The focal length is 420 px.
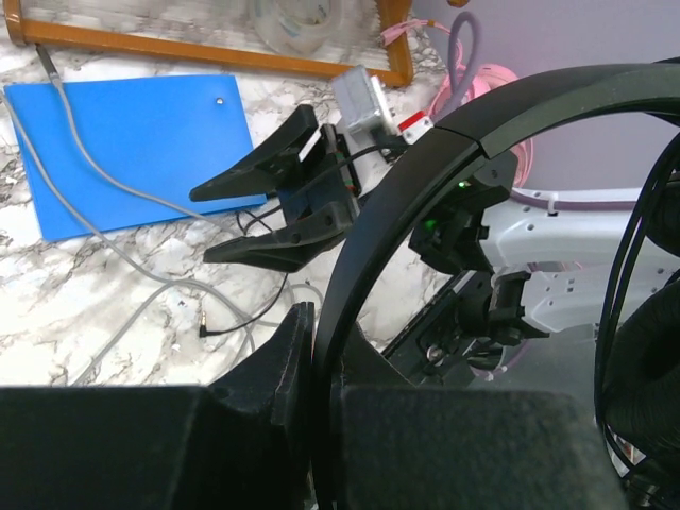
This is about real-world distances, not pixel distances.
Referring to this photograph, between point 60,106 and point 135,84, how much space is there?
3.05 inches

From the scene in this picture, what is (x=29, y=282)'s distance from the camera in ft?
1.270

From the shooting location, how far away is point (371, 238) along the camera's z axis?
86mm

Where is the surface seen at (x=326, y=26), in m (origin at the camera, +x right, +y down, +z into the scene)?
(-0.022, -0.302, 0.533)

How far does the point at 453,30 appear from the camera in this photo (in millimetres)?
668

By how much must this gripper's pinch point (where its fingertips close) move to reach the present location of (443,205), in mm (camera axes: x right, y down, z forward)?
(93, -66, 211)

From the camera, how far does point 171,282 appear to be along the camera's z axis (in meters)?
0.443

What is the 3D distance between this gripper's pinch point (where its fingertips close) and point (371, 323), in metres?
0.427

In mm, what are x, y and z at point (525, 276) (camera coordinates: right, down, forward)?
(227, 21, 518)

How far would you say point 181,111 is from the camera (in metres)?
0.467

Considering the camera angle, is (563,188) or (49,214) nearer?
(49,214)

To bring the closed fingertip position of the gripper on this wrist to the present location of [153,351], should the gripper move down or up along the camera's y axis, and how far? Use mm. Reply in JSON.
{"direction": "down", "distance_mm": 76}

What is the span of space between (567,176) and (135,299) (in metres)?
0.695

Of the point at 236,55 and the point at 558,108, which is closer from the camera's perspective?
the point at 558,108

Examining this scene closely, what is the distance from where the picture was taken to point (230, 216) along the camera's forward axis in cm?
49.4

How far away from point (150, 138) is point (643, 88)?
0.466m

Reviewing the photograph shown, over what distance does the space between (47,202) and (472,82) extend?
22.02 inches

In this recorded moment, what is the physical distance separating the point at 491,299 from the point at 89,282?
47.4 cm

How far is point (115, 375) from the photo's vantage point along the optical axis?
16.14 inches

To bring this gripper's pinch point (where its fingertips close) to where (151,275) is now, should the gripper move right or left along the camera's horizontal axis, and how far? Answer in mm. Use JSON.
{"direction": "left", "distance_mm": 188}

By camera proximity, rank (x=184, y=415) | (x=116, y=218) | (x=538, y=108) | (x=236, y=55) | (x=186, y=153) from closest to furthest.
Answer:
(x=184, y=415) → (x=538, y=108) → (x=116, y=218) → (x=186, y=153) → (x=236, y=55)

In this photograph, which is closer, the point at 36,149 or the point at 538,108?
the point at 538,108

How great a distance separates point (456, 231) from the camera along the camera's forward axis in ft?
1.214

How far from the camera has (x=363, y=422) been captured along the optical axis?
32mm

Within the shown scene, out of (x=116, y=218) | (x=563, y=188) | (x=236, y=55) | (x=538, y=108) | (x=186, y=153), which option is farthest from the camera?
(x=563, y=188)

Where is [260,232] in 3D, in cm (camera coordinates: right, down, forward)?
(-10.1, -3.4, 51.0)

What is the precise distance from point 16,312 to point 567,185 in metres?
0.797
